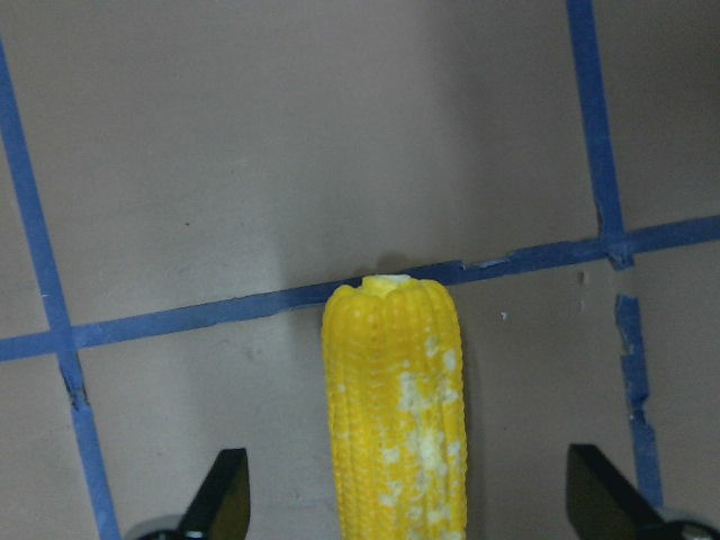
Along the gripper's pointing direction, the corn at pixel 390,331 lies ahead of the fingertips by 0.8 in.
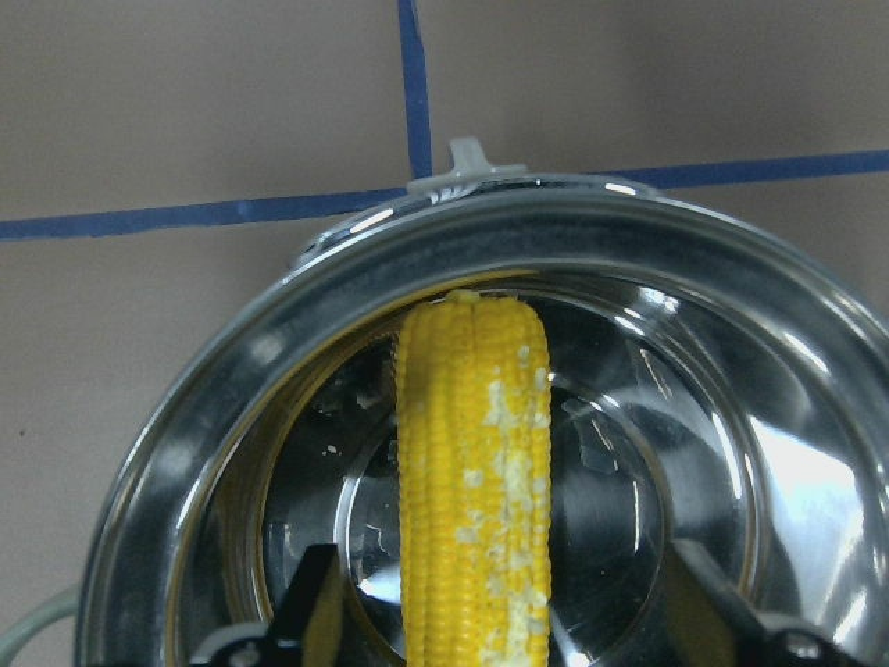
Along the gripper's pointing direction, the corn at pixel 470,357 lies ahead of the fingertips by 1.7 in.
